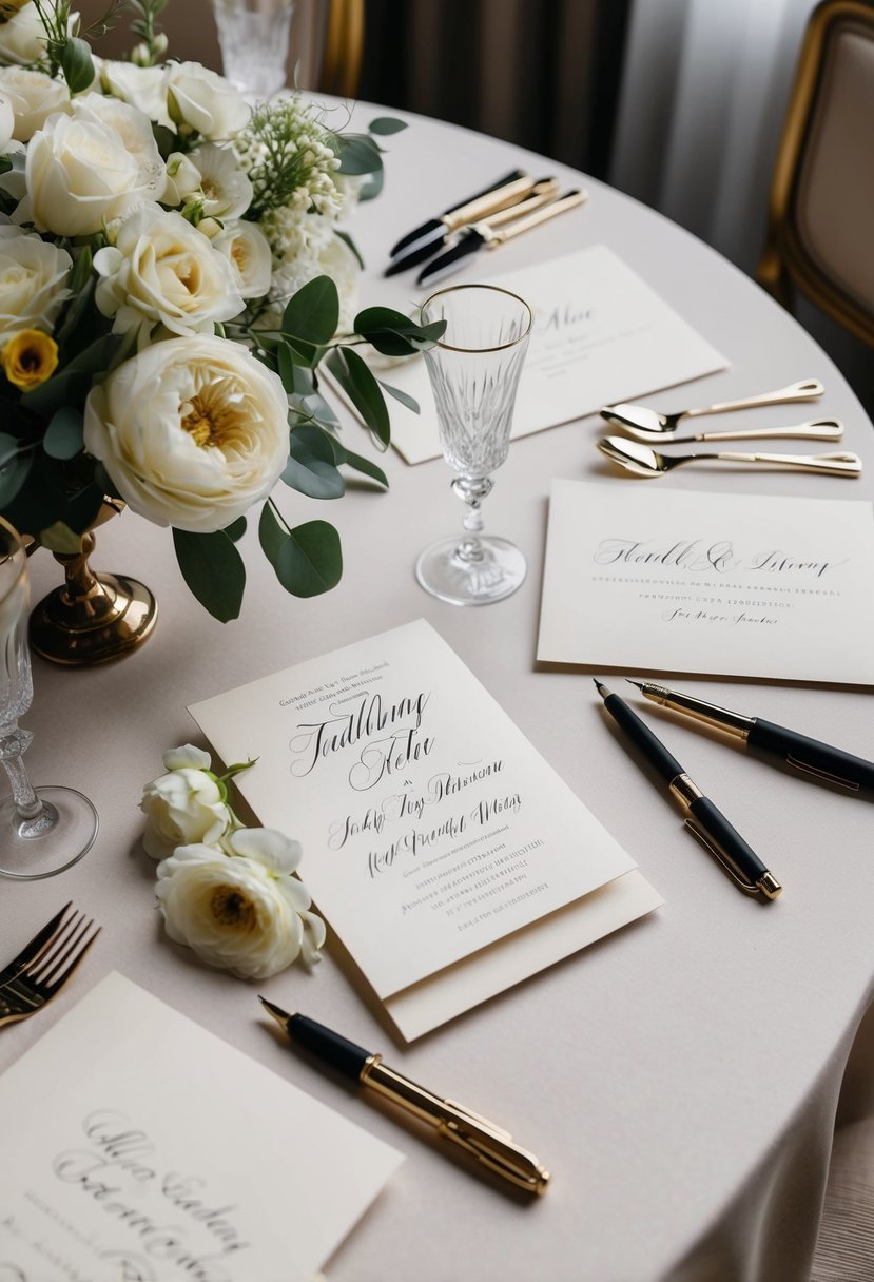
Which object, the second black pen at pixel x=695, y=805 or the gold spoon at pixel x=665, y=462, has more distance to the camera?
The gold spoon sits farther back.
Would the cream invitation card at pixel x=413, y=805 make it through a 0.08 m-wide passage?
Nope.
Depth-wise, which is further back, the crystal wine glass at pixel x=474, y=433 or the white floral arrangement at pixel x=225, y=874?
That would be the crystal wine glass.
the depth at the black fountain pen at pixel x=416, y=1100 (meters)?
The black fountain pen at pixel x=416, y=1100 sits about 0.630 m away.
Looking at this photo, what's the depth of the cream invitation card at pixel x=413, y=805 (meters)?
That's 0.723 m.
